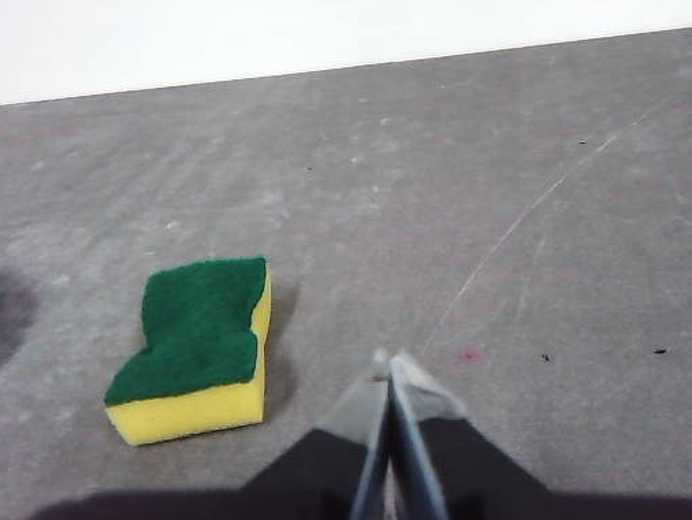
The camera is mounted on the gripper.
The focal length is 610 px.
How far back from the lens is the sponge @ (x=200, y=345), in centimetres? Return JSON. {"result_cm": 29.9}
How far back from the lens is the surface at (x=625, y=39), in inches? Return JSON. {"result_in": 26.9}
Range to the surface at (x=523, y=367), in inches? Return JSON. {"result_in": 11.5}
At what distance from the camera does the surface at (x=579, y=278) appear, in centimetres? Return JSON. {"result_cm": 34.0}
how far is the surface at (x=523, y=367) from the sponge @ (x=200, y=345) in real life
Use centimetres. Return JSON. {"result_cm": 15.5}
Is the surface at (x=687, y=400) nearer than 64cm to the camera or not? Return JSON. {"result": true}
